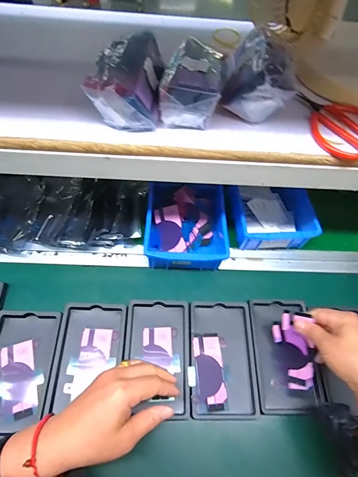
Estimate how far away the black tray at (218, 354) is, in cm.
44.0
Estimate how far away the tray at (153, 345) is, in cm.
43.1
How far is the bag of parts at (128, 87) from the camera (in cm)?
33.0
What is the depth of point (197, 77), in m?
0.308
